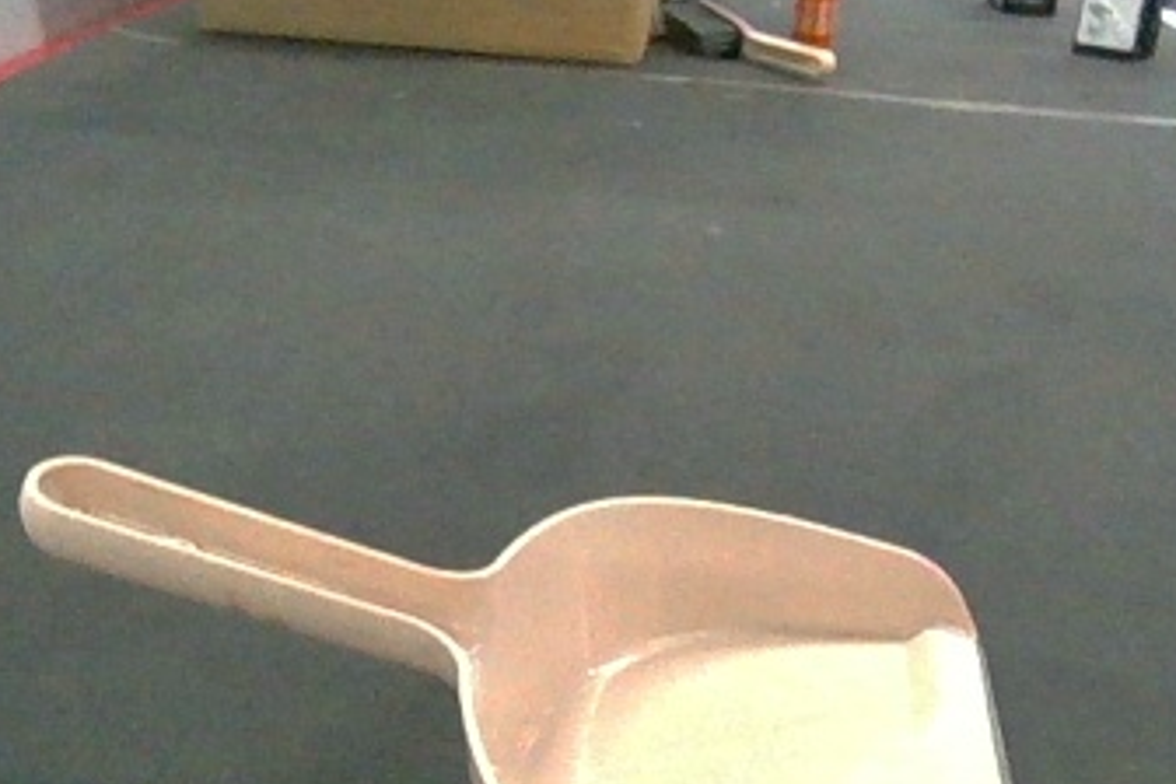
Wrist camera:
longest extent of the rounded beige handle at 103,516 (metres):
0.126
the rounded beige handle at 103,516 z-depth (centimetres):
38.3
